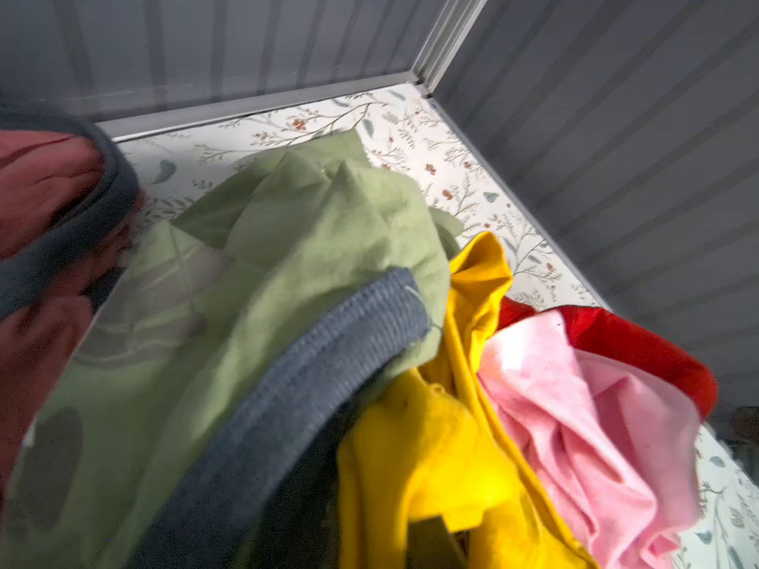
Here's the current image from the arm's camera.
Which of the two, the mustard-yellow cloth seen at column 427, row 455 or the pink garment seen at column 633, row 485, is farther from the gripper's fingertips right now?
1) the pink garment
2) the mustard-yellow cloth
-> 1)
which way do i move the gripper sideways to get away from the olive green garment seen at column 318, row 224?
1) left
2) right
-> 2)
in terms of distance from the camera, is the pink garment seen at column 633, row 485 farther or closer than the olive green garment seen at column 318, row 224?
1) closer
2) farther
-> 2)
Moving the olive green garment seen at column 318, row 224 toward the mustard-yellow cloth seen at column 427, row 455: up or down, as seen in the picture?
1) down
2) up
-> 1)
